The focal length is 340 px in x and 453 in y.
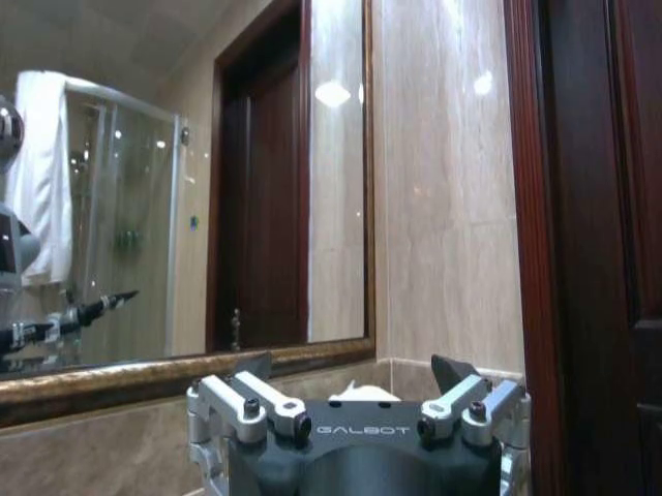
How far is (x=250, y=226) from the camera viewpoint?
1680 millimetres

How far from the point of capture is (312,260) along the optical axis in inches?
49.16

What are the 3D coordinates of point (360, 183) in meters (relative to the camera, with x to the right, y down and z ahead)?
(0.093, -0.173, 1.128)

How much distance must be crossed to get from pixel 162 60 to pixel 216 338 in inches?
54.42

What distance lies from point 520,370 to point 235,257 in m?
1.35

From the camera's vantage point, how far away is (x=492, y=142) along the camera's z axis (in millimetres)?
867

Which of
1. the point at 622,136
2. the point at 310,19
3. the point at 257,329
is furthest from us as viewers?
the point at 257,329

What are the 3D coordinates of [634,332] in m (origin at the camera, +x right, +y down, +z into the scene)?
(0.655, 0.130, 0.719)

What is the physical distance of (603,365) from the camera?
2.454 feet

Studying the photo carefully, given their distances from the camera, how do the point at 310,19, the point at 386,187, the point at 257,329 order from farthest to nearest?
the point at 257,329, the point at 310,19, the point at 386,187

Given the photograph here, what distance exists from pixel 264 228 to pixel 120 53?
1314 millimetres

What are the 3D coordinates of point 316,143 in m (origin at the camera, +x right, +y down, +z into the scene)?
(-0.064, -0.316, 1.297)

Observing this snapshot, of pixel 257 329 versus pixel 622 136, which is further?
pixel 257 329

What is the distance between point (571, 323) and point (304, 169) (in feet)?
3.06

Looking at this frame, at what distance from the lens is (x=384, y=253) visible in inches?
41.53

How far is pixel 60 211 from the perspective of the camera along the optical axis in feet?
5.53

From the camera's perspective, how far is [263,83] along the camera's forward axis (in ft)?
5.53

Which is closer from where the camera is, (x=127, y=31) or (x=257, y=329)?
(x=257, y=329)

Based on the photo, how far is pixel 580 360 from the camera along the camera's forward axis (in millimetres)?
773

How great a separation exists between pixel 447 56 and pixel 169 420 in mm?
969

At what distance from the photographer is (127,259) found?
74.41 inches

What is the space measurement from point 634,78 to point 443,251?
51.5 cm

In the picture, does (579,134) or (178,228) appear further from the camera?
(178,228)
